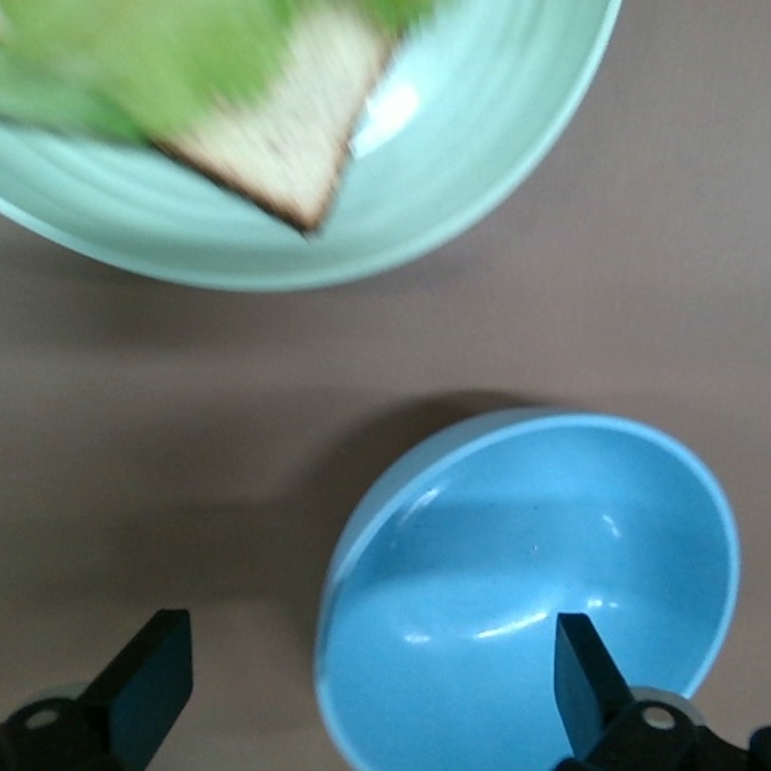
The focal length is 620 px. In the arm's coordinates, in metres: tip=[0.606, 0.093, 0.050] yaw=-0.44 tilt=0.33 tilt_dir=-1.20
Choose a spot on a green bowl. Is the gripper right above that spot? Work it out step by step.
Green bowl: pixel (482, 89)
Where the gripper would land: (355, 561)
Offset right in the picture ≈ 0.048 m
Offset up in the picture ≈ 0.138 m
Picture right, in the arm's axes = (cos(yaw), sin(yaw)) = (cos(-0.44), sin(-0.44)) = (0.905, -0.426)
Picture up, in the arm's axes = (-sin(yaw), cos(yaw)) = (0.426, 0.905)
Move = offset right × picture right + offset up × picture up = 0.048 × (0.905, -0.426) + 0.138 × (0.426, 0.905) = (0.102, 0.104) m
Target = tip + move = (0.606, 0.093) + (0.102, 0.104) = (0.708, 0.197) m
Distance to move = √(0.102² + 0.104²) = 0.146 m
Lined up (within 0.02 m)? 0.146 ≥ 0.02, so no
